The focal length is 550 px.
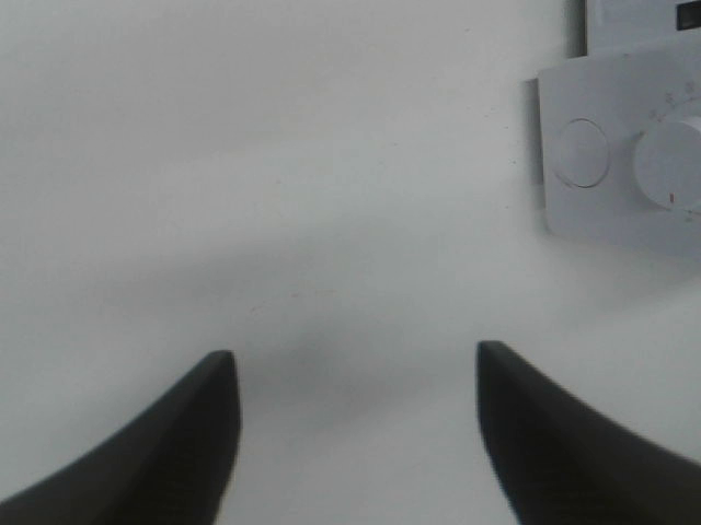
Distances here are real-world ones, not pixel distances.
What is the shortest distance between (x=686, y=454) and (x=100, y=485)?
1.577 feet

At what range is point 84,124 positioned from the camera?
22.7 cm

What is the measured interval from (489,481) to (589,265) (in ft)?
0.504

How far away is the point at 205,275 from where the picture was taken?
0.258m

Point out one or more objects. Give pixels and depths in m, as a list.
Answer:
- button (578, 153): 0.276 m

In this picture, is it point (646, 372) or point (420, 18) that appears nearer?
point (420, 18)

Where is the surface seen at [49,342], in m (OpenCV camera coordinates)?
(-0.129, 0.043, 0.237)

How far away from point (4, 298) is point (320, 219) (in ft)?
0.459

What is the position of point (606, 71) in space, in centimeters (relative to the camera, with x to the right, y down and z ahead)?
(11.5, -7.7, 24.9)

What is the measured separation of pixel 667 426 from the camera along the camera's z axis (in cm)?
41.5

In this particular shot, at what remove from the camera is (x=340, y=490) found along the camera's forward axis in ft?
1.017

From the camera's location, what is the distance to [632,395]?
39.4cm

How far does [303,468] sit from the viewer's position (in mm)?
298

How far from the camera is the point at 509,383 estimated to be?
112 mm

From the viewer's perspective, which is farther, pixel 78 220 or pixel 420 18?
pixel 420 18

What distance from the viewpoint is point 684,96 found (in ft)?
0.718

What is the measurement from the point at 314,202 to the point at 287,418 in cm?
11.5

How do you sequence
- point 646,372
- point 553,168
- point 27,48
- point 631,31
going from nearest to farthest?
point 27,48 → point 631,31 → point 553,168 → point 646,372
